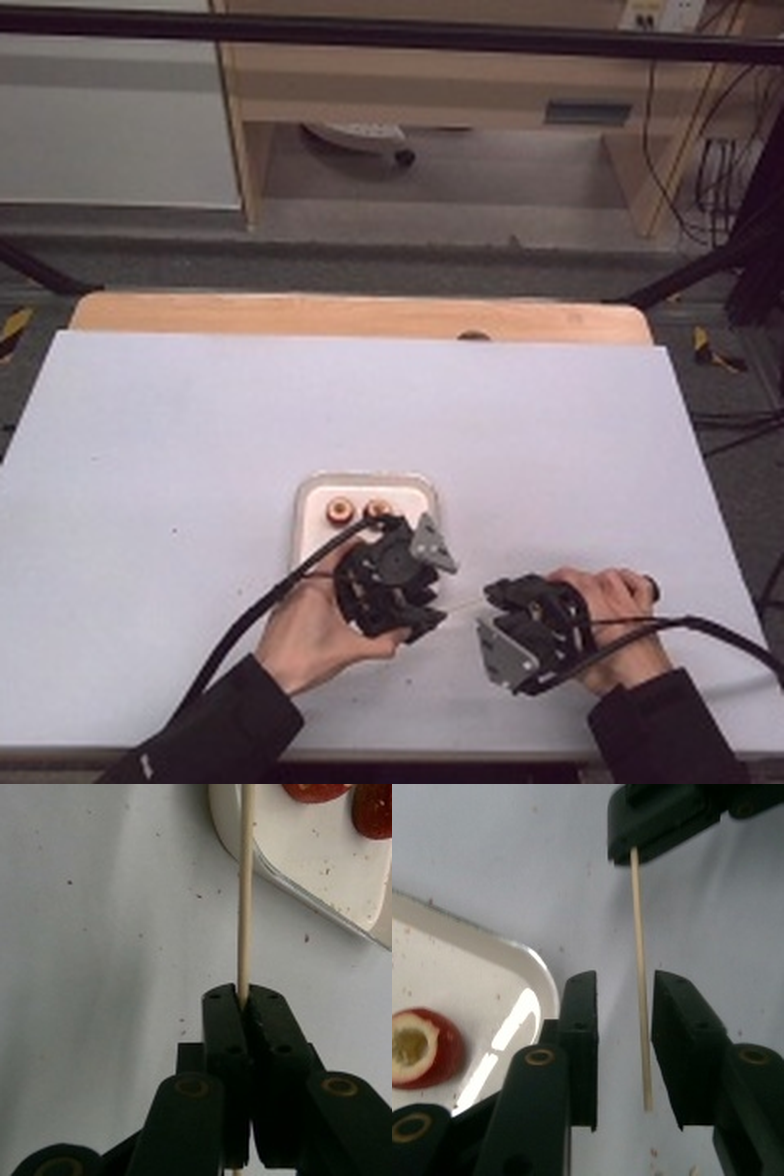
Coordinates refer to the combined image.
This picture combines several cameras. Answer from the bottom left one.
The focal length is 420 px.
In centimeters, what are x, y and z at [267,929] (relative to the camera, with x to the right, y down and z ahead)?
(2.8, -2.0, 16.5)

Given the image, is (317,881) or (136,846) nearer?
(136,846)

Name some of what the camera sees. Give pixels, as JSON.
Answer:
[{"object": "thin wooden skewer", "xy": [244, 877]}]

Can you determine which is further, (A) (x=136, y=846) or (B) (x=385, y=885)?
(B) (x=385, y=885)

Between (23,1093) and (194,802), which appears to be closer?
(23,1093)

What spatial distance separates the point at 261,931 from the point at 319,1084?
0.332ft

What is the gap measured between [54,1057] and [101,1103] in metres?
0.021

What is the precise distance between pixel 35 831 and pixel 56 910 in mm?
19

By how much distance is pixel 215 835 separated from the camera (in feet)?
0.462

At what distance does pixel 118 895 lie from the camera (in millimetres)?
118

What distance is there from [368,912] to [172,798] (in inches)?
5.11

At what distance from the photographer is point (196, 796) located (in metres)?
0.133

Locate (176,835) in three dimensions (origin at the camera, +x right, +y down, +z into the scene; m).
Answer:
(-0.006, -0.044, 0.130)

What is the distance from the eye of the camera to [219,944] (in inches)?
5.81

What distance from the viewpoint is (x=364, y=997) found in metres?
0.229

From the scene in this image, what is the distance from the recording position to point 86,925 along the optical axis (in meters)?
0.112

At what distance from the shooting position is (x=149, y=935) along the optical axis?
0.127 meters

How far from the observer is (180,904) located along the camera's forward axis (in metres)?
0.134
